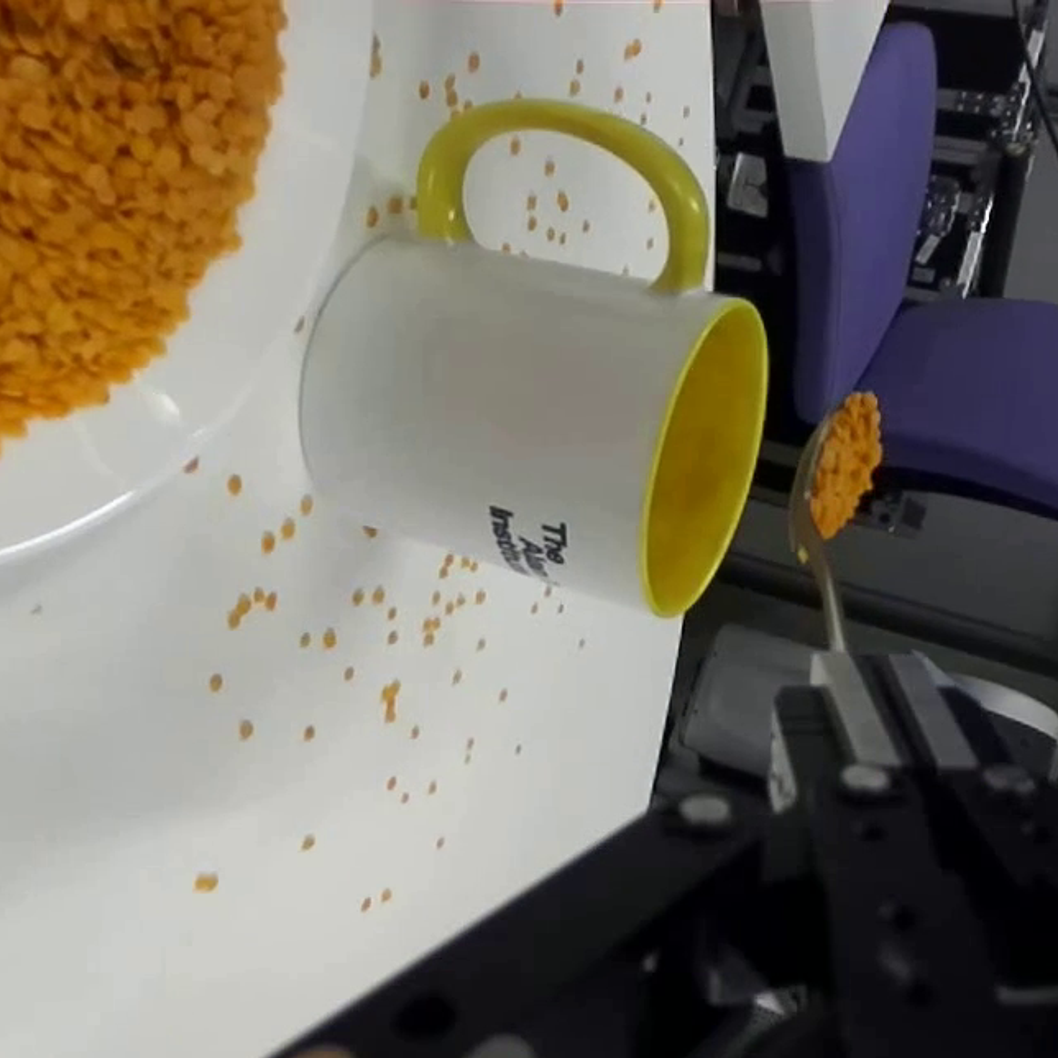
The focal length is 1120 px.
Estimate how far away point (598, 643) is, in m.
0.527
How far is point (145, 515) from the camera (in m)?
0.238
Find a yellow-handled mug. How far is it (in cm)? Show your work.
Pixel: (529, 391)
Endpoints: (482, 558), (624, 120)
Apparent size = √((624 − 482)² + (558 − 120)²) = 460 px
Real size ≈ 10.7 cm
Depth = focal length × real size / apparent size = 1120 × 10.7 / 460 = 26.1 cm
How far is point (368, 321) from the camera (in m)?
0.270
